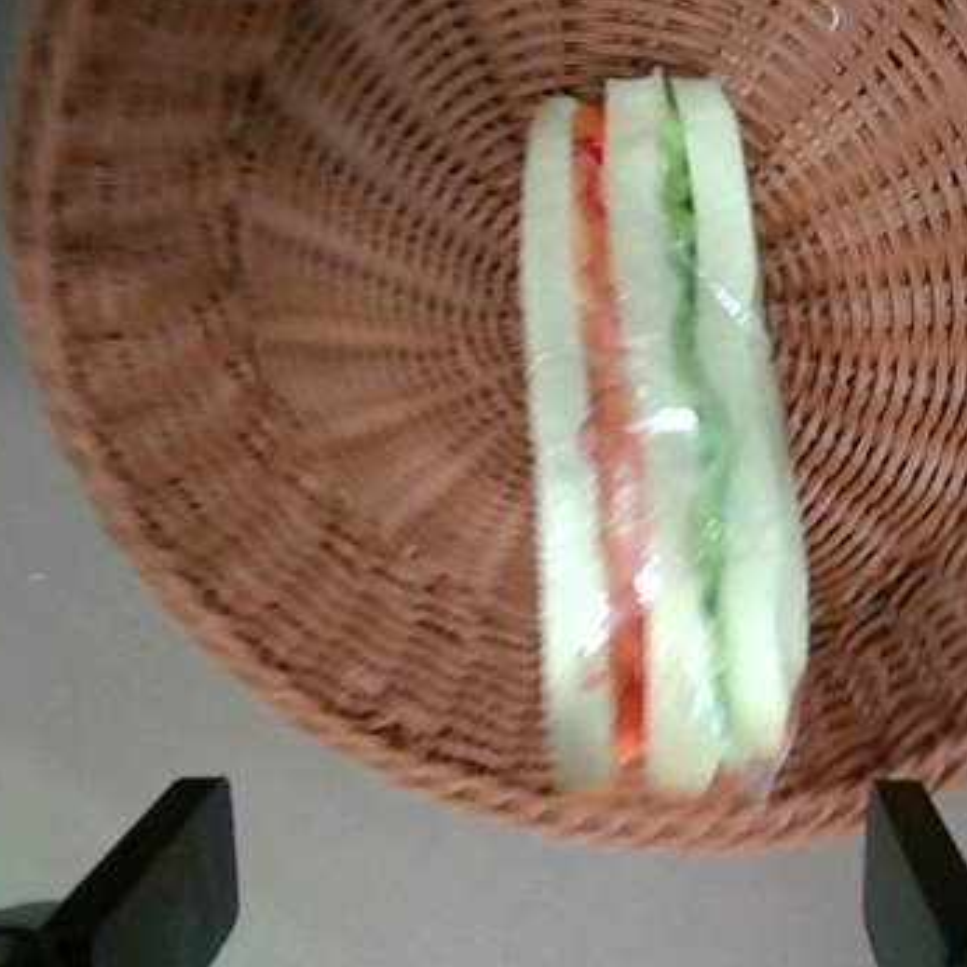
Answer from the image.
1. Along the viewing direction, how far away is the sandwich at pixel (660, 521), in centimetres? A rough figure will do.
It's 21 cm away.
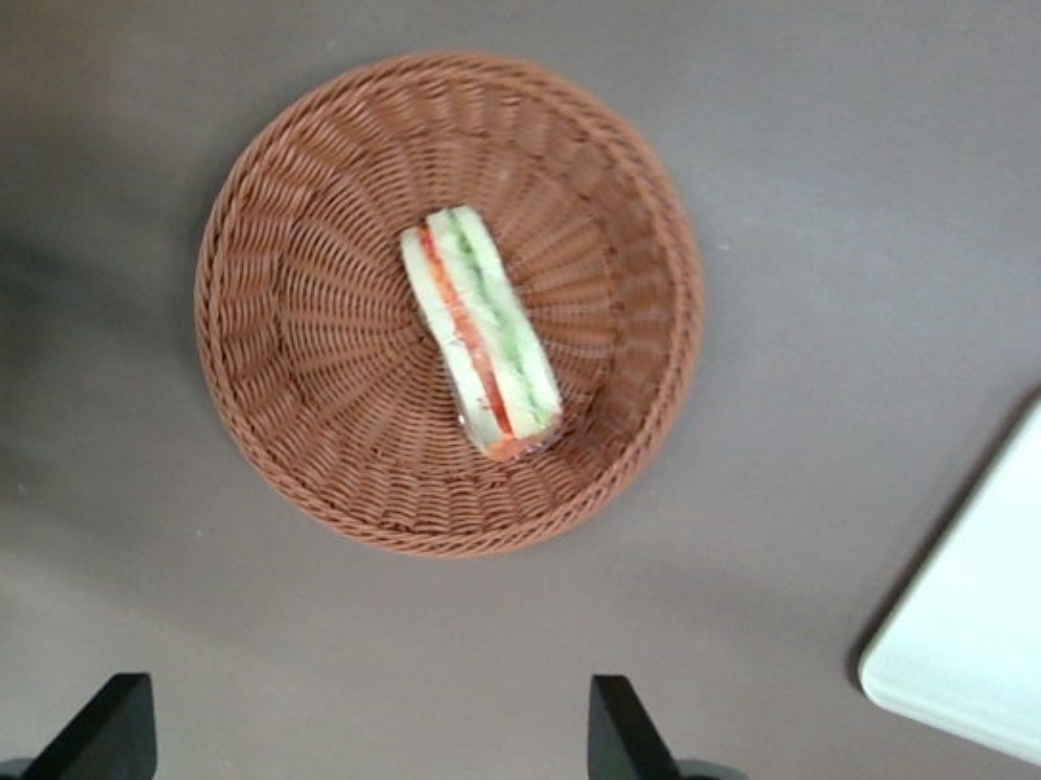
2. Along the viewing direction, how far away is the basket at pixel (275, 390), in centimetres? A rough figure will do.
It's 48 cm away.
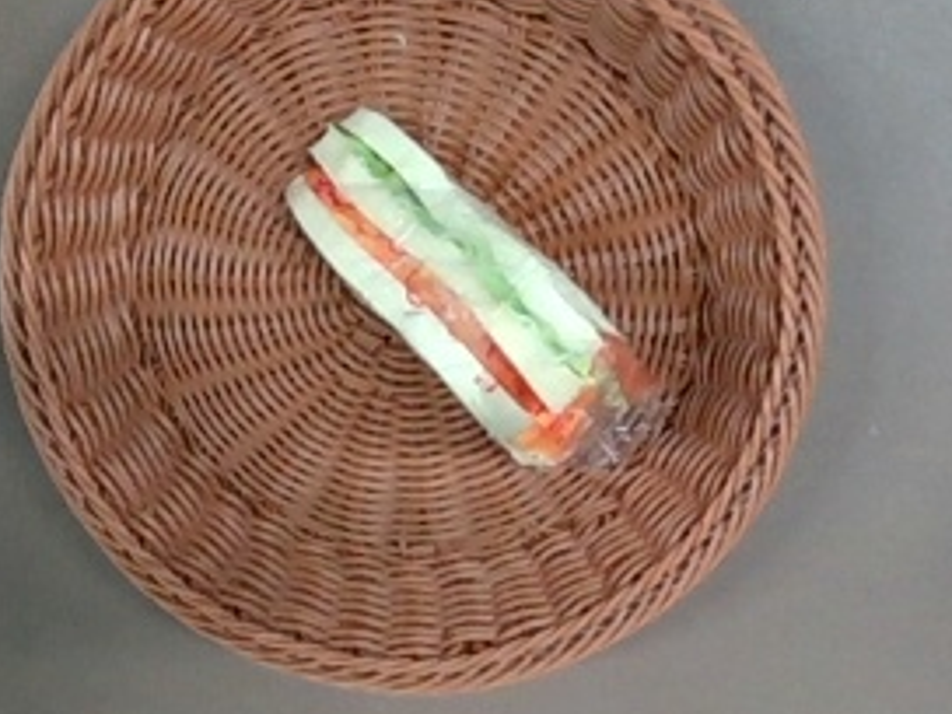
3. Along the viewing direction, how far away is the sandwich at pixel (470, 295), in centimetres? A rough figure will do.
It's 43 cm away.
